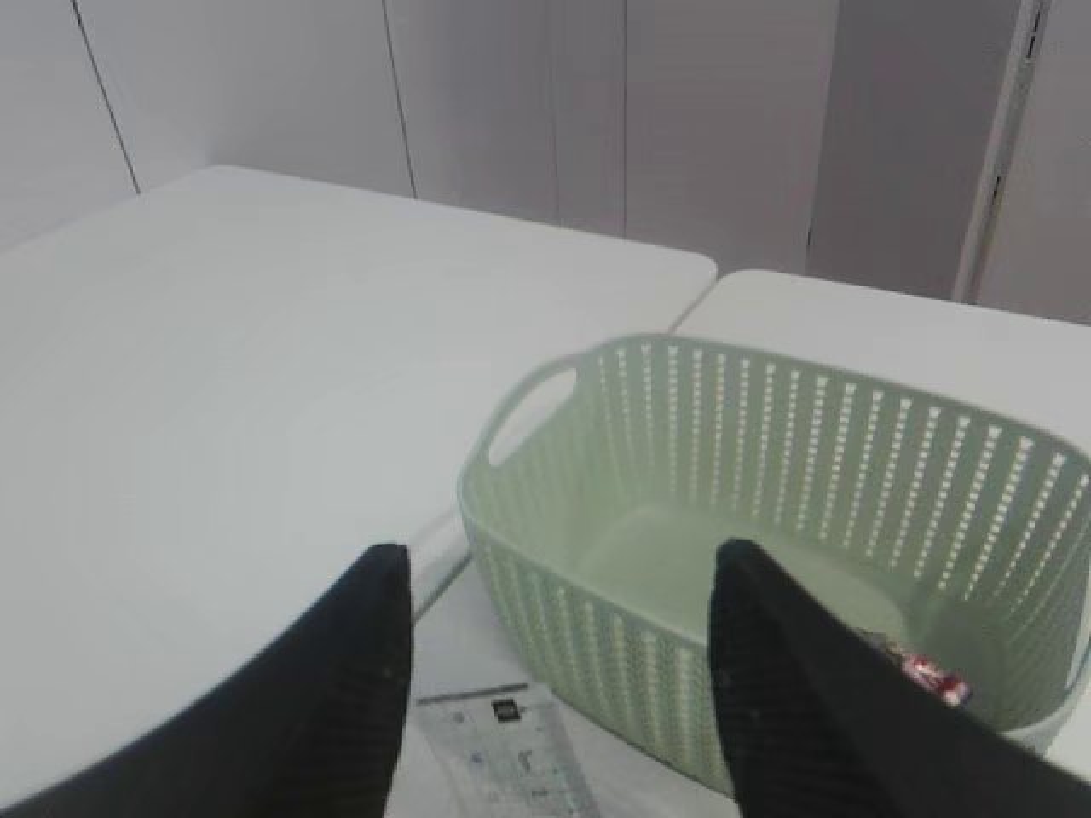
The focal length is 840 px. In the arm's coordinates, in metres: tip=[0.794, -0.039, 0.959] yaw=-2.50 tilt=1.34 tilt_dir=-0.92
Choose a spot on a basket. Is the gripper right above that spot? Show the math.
Basket: at (929, 515)
Going straight down, the gripper lands: below the image
Error right in the image ≈ 0.152 m
Error up in the image ≈ 0.183 m
Image right, in the arm's axes = (cos(yaw), sin(yaw)) = (cos(-2.50), sin(-2.50)) = (-0.801, -0.598)
Image up, in the arm's axes = (-sin(yaw), cos(yaw)) = (0.598, -0.801)
Move = error right * image right + error up * image up = 0.152 * (-0.801, -0.598) + 0.183 * (0.598, -0.801) = (-0.012, -0.237) m
New position = tip + move = (0.794, -0.039) + (-0.012, -0.237) = (0.782, -0.276) m
Length of the move = sqrt((-0.012)^2 + (-0.237)^2) = 0.237 m
Lined up (within 0.02 m)? 0.237 >= 0.02, so no
